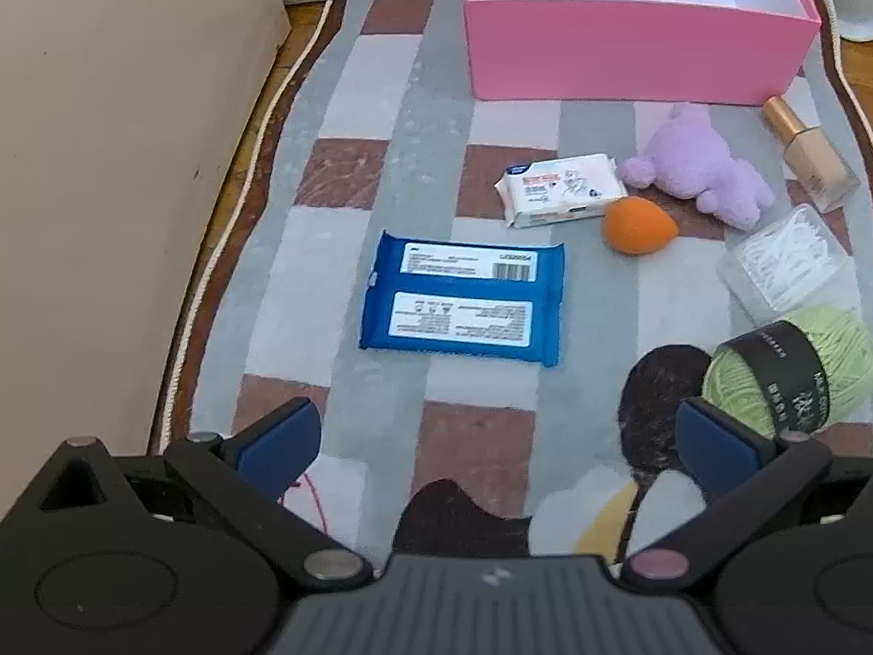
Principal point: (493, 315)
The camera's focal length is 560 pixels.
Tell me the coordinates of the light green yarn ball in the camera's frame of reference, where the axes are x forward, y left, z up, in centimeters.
(27.3, -20.0, -3.6)

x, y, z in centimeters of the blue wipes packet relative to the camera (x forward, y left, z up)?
(35.5, 3.6, -1.2)

